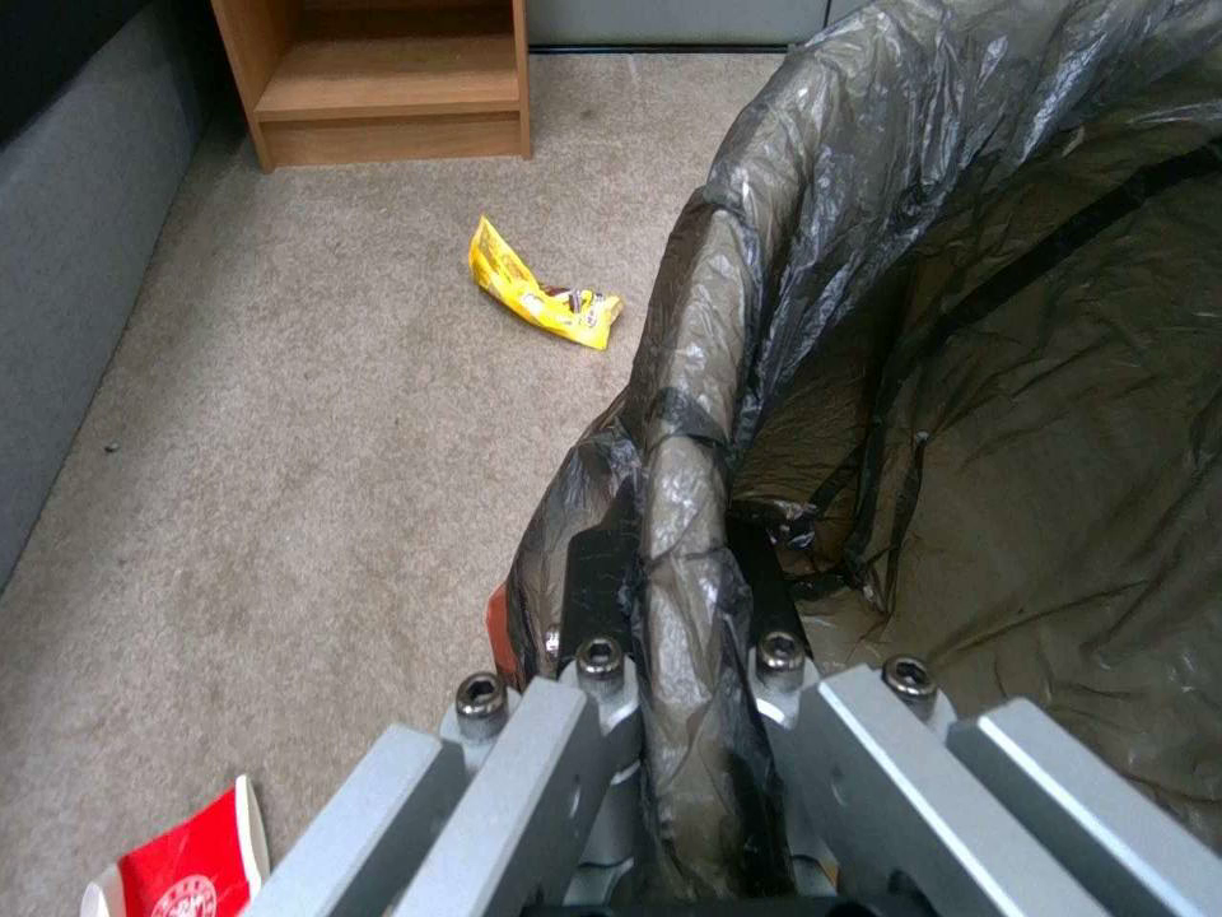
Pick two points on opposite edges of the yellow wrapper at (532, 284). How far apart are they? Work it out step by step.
Physical size ≈ 17.4 cm
Edge pixels: (469, 246), (609, 331)
Apparent size = √((609 − 469)² + (331 − 246)²) = 164 px
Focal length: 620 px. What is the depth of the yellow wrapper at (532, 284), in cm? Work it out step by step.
Depth = focal length × physical size ÷ apparent size = 620 × 17.4 ÷ 164 = 65.8 cm
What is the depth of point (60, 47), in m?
0.58
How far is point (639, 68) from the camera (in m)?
0.99
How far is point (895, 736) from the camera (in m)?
0.08
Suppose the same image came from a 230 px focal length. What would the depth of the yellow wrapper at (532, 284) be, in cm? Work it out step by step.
Depth = focal length × physical size ÷ apparent size = 230 × 17.4 ÷ 164 = 24.4 cm
